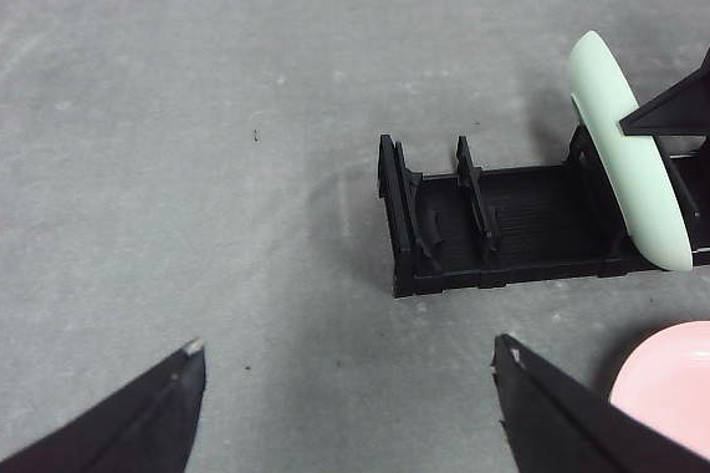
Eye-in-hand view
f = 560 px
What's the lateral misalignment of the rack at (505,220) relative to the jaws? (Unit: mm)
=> 140 mm to the right, roughly.
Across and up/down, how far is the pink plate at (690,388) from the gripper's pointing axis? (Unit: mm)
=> It's 259 mm to the right and 203 mm down in the gripper's frame.
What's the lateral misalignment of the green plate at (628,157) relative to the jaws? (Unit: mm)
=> 177 mm to the right, roughly.
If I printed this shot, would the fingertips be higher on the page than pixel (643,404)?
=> Yes.
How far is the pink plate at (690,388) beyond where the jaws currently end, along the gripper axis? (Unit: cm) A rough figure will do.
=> Roughly 26 cm ahead of the tips.
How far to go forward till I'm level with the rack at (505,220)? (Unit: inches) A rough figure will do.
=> Approx. 15 in.
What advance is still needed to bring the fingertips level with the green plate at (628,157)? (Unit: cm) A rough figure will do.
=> Estimated 25 cm.
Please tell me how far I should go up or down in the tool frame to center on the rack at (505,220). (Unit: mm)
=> The TCP, moving up or down in the tool frame to center on the rack at (505,220), needs to go 112 mm down.
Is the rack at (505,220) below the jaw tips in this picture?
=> No.
